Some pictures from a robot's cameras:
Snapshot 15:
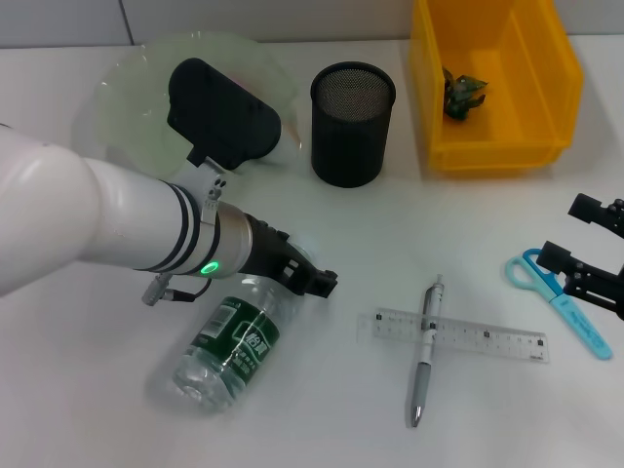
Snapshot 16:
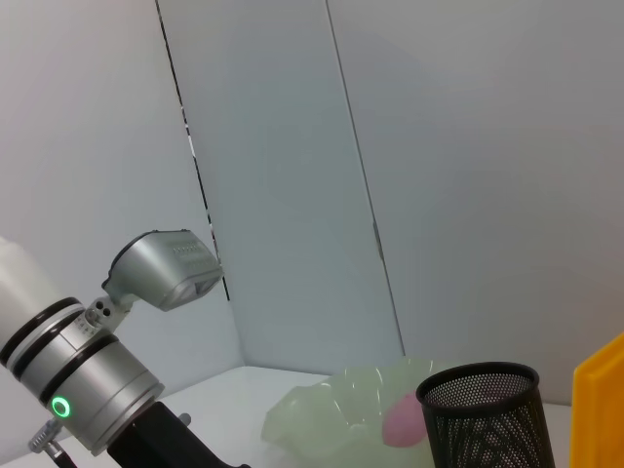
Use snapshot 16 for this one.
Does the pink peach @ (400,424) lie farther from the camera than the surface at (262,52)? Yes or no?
no
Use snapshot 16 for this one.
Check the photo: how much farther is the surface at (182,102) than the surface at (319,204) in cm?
21.0 centimetres
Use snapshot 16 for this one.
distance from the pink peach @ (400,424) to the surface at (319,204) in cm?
34.8 centimetres
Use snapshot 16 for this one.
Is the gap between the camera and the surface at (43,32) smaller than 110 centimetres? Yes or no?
yes
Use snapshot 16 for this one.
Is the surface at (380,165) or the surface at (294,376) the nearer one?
the surface at (380,165)
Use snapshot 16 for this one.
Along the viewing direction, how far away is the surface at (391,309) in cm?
74.3 centimetres
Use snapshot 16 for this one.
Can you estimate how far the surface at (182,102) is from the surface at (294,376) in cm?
49.6 centimetres
